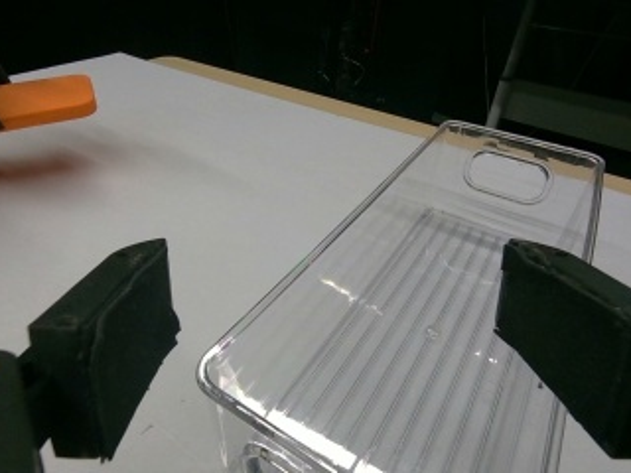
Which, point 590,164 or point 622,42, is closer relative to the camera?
point 590,164

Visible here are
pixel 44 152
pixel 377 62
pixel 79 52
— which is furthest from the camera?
pixel 377 62

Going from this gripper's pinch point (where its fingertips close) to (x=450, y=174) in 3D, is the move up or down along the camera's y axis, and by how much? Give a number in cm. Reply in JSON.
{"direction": "up", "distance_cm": 5.3}

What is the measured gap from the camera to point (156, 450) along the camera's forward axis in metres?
0.180

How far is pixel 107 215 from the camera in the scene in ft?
1.026

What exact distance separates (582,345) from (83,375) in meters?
0.082

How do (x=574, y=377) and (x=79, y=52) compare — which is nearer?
(x=574, y=377)

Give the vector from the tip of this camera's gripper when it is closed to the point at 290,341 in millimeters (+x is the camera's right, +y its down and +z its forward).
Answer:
(-15, 40, 76)

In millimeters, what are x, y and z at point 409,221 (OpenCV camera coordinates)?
(66, -10, 305)

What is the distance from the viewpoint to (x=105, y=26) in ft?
4.084

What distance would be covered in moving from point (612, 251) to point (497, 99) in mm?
1408

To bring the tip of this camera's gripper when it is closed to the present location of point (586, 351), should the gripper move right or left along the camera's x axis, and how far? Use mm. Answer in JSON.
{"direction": "right", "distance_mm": 42}

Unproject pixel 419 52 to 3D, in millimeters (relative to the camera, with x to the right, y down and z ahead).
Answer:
(414, -741, 1729)

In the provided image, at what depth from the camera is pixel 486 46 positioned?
5.439 feet

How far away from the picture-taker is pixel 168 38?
1.441 m

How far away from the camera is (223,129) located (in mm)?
449

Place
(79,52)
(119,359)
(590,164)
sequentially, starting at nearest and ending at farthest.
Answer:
(119,359) → (590,164) → (79,52)

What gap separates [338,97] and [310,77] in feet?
1.155

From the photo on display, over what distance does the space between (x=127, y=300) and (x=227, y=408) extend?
0.062 meters

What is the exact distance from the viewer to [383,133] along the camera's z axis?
1.523 ft

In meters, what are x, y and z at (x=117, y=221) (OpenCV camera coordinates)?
(-0.145, -0.011, 0.308)

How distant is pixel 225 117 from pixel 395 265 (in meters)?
0.286

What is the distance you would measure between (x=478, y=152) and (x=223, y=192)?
7.72 inches

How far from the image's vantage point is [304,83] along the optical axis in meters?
1.685

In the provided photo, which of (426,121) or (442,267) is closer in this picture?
(442,267)

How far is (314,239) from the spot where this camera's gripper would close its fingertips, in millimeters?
194

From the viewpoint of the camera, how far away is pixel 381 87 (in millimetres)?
2071
